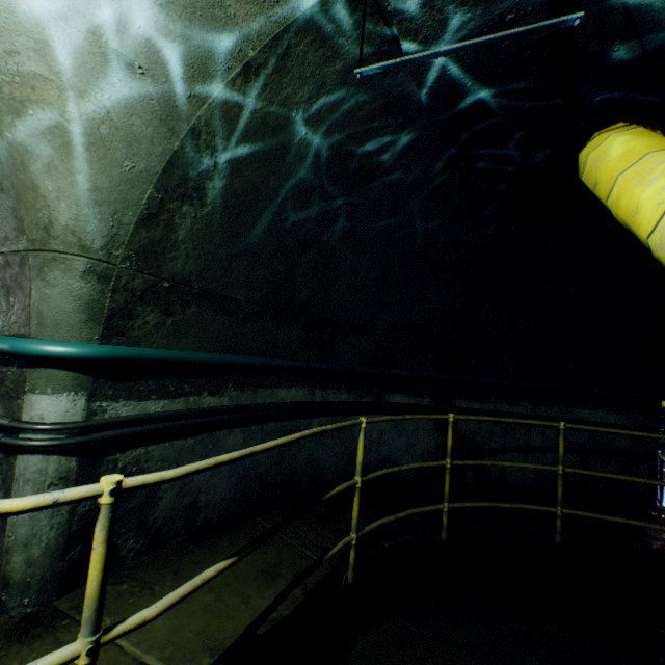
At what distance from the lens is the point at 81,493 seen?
1068 millimetres

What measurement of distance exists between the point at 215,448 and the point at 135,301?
1655mm

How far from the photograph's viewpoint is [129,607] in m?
2.18

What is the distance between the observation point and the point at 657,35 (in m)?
1.89

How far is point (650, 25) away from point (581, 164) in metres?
0.72

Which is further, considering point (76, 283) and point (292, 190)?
point (292, 190)

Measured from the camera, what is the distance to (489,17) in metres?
1.90

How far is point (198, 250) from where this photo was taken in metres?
2.81

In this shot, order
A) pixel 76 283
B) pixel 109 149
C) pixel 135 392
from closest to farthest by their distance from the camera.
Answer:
pixel 109 149
pixel 76 283
pixel 135 392

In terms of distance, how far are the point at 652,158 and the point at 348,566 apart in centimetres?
343

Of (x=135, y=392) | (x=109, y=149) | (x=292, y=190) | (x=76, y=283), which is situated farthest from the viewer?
(x=292, y=190)

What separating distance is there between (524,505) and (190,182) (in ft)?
15.4

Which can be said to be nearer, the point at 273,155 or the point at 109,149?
the point at 109,149

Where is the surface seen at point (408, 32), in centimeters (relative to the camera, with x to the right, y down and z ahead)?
(47, -183, 203)

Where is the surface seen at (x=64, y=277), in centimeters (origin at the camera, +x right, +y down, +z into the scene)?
(-171, -35, 212)

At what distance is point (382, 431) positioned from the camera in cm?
507

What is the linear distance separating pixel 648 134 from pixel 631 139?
0.09 metres

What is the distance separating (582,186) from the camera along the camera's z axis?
3453 millimetres

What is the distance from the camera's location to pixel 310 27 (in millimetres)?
2027

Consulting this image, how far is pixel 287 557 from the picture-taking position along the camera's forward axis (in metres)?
2.87

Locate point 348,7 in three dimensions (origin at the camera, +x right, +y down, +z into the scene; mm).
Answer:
(96, -1928, 1975)

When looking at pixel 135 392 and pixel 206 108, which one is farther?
pixel 135 392

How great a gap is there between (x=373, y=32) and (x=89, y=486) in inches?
112
